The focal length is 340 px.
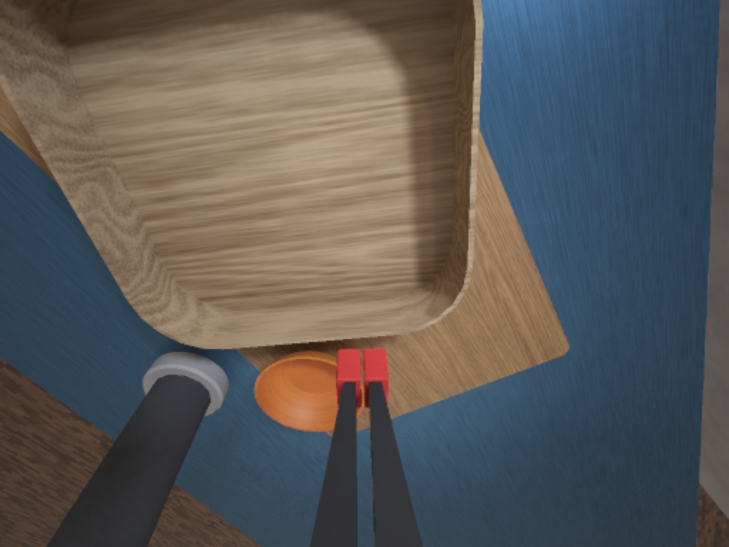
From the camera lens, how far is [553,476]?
0.495m

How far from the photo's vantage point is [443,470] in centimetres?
49.3

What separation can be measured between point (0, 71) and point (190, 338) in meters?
0.209

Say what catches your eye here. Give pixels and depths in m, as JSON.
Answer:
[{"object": "bowl", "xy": [301, 391], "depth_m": 0.401}, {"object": "bin", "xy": [261, 155], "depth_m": 0.264}]

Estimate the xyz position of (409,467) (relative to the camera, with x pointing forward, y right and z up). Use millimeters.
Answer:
(490, 65, -283)

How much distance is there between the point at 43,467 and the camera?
2005 millimetres

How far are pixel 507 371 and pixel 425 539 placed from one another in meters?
0.431

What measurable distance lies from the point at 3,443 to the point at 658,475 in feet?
9.481

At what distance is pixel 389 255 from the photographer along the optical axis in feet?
1.008

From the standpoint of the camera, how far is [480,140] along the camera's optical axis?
0.258 metres

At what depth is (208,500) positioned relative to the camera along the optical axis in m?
0.550

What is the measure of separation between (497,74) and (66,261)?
0.409m

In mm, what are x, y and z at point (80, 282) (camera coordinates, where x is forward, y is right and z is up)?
(335, -282, -9)

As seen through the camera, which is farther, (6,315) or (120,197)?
(6,315)

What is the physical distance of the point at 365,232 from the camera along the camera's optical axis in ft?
0.971

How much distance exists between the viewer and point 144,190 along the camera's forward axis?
280 mm

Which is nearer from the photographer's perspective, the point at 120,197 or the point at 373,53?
the point at 373,53

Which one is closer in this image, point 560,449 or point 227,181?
point 227,181
